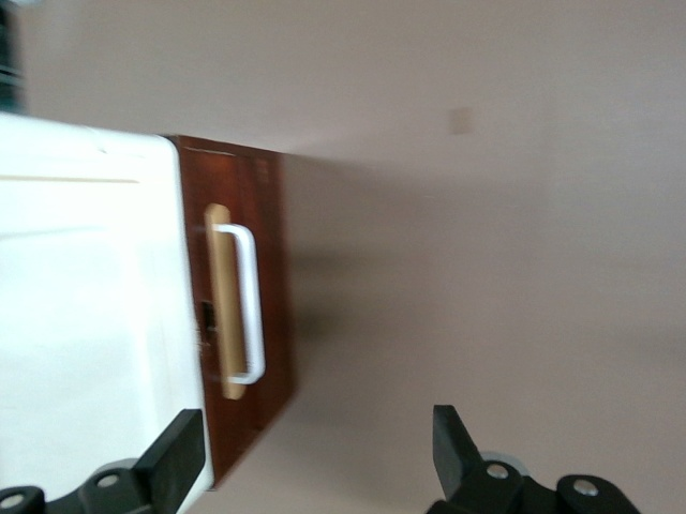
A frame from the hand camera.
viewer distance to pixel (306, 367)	23.4 in
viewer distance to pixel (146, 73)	22.9 in
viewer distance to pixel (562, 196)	18.1 in
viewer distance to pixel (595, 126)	17.2 in
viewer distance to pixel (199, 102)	22.3 in
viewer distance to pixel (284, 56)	20.5 in
